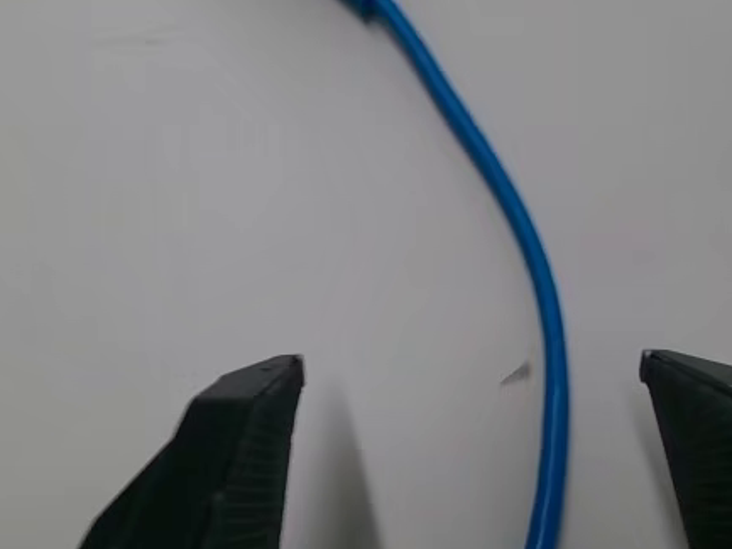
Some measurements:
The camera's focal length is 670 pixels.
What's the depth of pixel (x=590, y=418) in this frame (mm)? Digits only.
121
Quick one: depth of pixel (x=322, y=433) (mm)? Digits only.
126
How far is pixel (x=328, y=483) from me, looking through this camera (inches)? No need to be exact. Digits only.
5
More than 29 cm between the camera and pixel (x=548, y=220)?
nope
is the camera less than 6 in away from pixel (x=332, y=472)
yep
